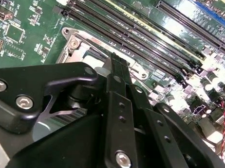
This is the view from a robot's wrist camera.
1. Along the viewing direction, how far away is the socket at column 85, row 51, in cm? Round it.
19 cm
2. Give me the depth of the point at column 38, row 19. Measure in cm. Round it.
18 cm
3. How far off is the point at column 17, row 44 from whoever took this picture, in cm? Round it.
19 cm
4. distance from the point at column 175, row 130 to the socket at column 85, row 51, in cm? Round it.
12 cm
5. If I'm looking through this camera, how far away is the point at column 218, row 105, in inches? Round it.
9 in
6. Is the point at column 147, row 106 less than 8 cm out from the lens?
No
